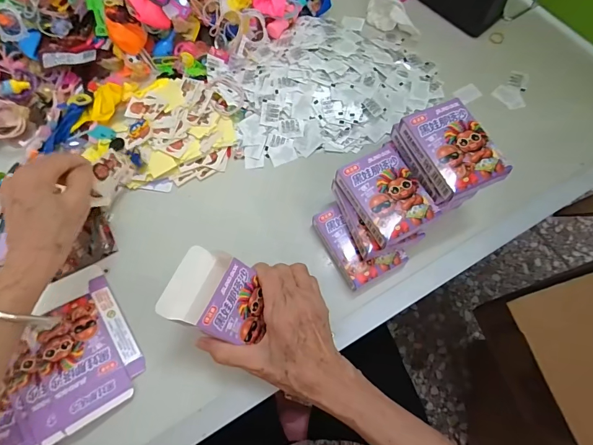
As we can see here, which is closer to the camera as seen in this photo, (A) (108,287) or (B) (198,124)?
(A) (108,287)

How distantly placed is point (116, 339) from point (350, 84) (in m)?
0.392

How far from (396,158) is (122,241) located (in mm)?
321

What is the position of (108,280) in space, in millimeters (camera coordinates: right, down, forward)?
(-208, 64, 410)

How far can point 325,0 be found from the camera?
1.697ft

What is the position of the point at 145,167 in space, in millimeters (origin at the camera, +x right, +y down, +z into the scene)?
(-180, -66, 442)

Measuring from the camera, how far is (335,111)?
0.449 m

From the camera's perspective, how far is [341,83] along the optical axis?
454 mm

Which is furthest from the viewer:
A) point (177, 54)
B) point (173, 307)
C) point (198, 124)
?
point (177, 54)

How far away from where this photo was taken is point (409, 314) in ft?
3.287

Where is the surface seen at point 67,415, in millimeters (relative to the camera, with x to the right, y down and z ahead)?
(-212, 179, 345)

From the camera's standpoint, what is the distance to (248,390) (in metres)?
0.363

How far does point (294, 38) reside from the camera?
0.487 metres

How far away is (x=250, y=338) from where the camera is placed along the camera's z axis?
0.344 metres

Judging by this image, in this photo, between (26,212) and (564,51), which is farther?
(564,51)

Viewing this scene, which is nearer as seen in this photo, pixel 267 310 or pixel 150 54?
pixel 267 310

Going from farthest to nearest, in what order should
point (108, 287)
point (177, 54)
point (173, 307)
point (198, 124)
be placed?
point (177, 54), point (198, 124), point (108, 287), point (173, 307)

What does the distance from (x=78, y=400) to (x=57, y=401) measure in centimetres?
1.8

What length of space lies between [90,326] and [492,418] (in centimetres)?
83.8

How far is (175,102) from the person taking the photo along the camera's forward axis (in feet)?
1.522

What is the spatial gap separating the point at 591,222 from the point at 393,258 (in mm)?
1014

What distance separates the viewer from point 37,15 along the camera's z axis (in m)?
0.483

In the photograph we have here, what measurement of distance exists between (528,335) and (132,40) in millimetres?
566
